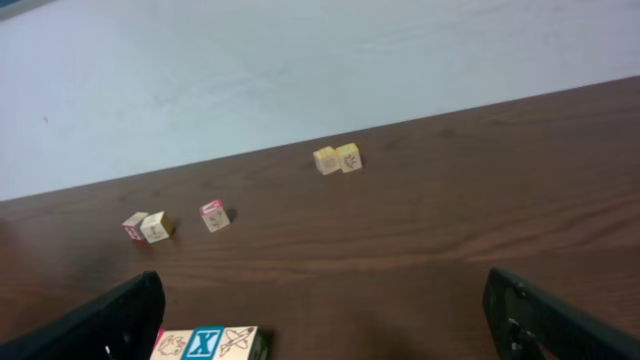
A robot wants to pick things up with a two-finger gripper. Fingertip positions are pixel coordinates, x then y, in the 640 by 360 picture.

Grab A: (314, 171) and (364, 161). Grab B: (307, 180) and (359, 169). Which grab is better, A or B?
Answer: A

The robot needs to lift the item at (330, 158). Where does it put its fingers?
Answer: [[310, 169], [368, 158]]

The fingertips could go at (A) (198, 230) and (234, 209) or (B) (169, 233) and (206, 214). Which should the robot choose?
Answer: A

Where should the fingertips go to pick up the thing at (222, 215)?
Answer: [[194, 239], [236, 203]]

